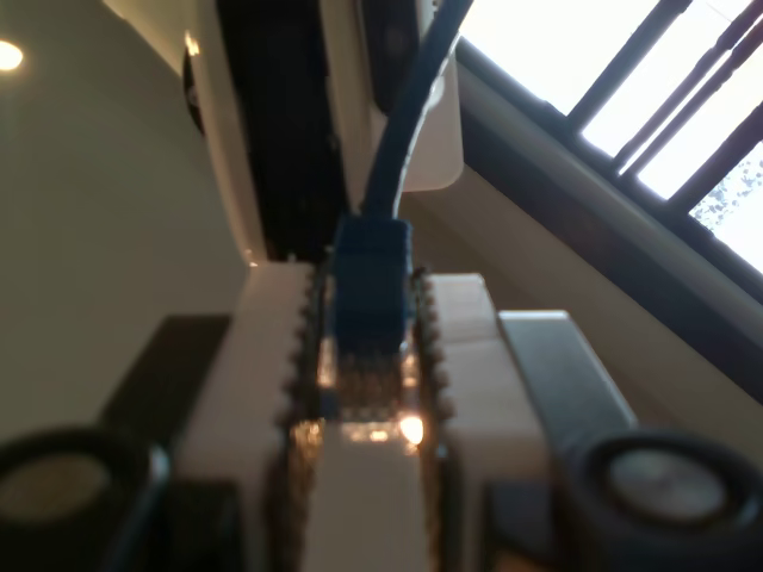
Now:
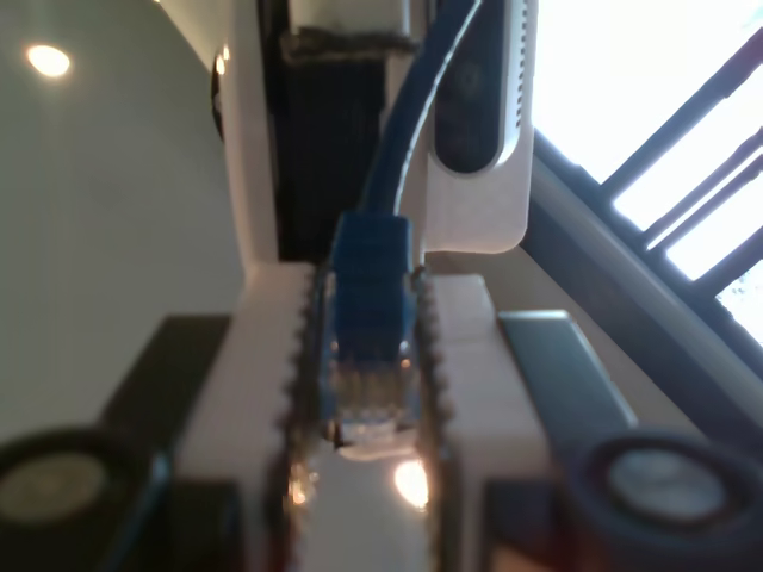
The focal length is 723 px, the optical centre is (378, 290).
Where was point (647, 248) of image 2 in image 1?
[619, 174]
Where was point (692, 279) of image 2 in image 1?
[665, 198]
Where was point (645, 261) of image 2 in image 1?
[618, 187]
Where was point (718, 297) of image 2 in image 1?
[694, 214]
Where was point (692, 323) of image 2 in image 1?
[670, 242]
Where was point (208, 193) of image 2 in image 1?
[179, 172]
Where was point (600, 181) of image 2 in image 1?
[564, 113]
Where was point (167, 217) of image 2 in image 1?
[142, 201]
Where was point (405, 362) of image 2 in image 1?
moved
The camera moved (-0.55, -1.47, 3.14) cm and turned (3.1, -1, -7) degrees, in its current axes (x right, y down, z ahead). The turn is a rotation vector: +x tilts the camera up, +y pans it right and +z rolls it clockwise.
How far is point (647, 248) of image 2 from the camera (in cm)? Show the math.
Match in image 1: (619, 174)
Lens distortion: small
Corrected for the turn = (619, 174) rotated by (-3.1, 1, 7) degrees = (642, 244)
Parallax in x = 642 − 647 = -5 px, too small to triangulate
Depth ≈ 257.4 cm
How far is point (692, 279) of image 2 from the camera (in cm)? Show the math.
Match in image 1: (665, 198)
Lens distortion: small
Corrected for the turn = (665, 198) rotated by (-3.1, 1, 7) degrees = (685, 273)
Parallax in x = 685 − 692 = -7 px, too small to triangulate
Depth ≈ 254.0 cm
